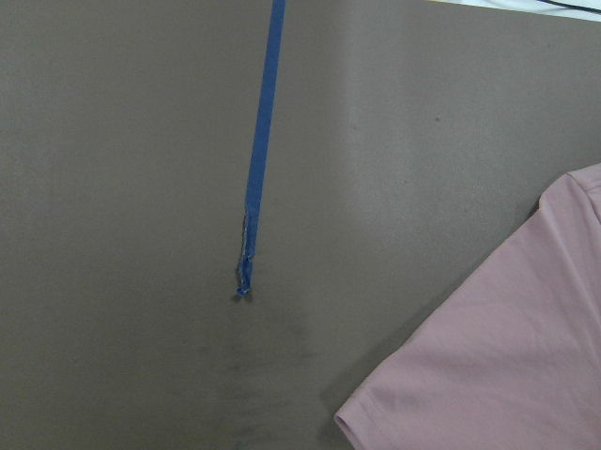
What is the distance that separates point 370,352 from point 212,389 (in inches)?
3.46

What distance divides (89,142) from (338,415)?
225mm

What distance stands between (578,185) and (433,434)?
192mm

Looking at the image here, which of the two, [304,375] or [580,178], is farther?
[580,178]

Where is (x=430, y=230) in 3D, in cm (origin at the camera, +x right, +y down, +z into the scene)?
(8.1, 0.2, 27.4)

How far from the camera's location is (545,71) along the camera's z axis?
33.1 centimetres

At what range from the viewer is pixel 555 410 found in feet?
0.781

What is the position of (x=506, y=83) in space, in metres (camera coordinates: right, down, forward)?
(0.153, -0.107, 0.324)

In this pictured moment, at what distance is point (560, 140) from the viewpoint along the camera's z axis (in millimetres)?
308

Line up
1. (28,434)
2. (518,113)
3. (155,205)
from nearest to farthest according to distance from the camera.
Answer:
1. (28,434)
2. (155,205)
3. (518,113)

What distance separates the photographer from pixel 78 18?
0.320 metres

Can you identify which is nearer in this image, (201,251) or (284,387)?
(284,387)

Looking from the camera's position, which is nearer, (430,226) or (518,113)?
(430,226)

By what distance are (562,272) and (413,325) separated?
0.102m

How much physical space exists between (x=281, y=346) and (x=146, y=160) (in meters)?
0.145

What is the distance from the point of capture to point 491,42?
339mm

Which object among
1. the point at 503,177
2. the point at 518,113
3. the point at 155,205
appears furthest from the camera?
the point at 518,113

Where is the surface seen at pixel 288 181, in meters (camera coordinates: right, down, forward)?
(-0.008, -0.030, 0.280)

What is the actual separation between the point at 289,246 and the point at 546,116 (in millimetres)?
212

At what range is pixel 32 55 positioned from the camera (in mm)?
305

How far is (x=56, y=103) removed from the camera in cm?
29.1

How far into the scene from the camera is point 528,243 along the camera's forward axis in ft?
0.900

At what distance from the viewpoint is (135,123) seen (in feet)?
0.950
